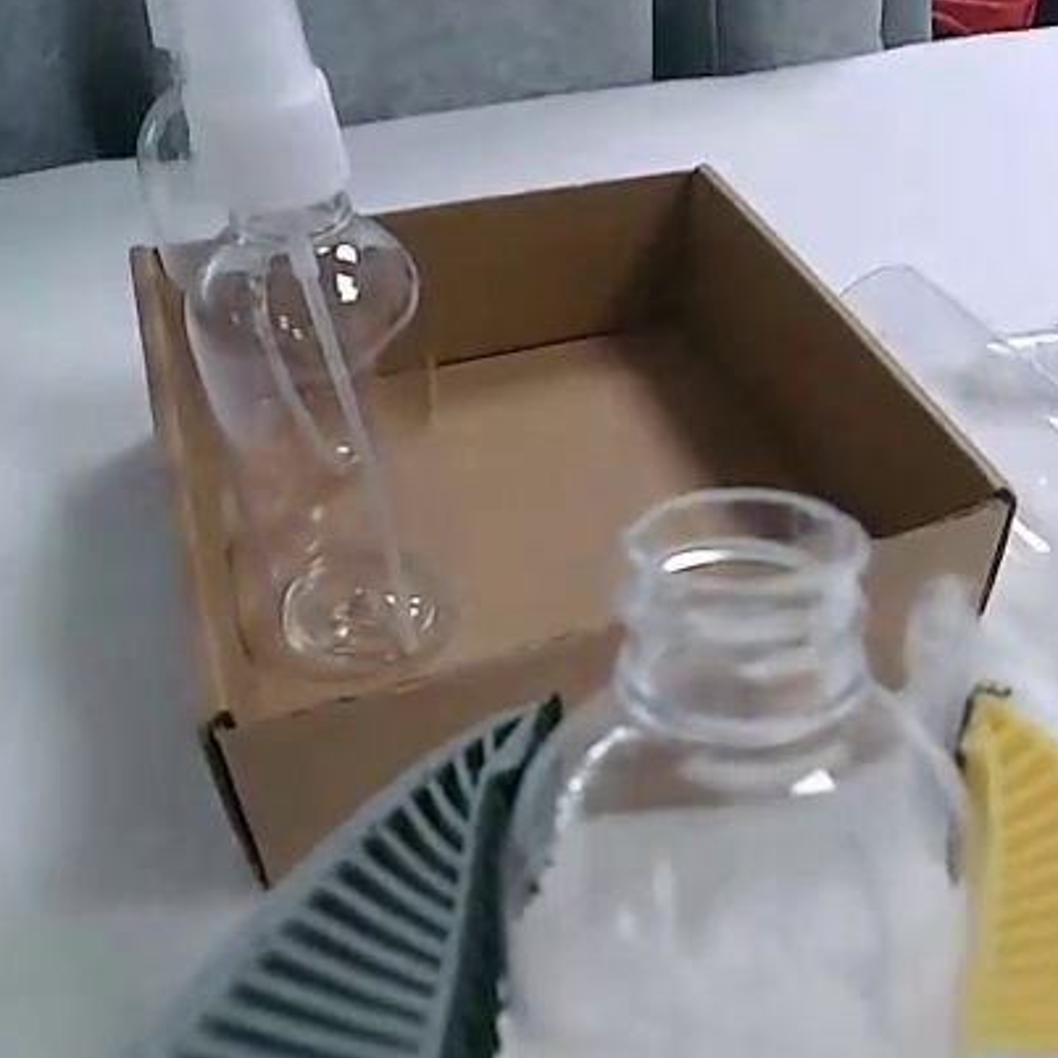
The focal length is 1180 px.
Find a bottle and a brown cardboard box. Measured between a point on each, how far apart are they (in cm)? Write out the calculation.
Bottle: pixel (740, 859), depth ≈ 11.1 cm
Brown cardboard box: pixel (635, 346), depth ≈ 39.4 cm
Offset across the image ≈ 8.7 cm
Depth offset = 39.4 − 11.1 = 28.3 cm
Straight-line distance = √(offset across the image² + depth offset²) = √(8.7² + 28.3²) = 29.6 cm
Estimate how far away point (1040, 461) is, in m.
0.342
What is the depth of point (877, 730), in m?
0.114
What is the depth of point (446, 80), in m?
0.518
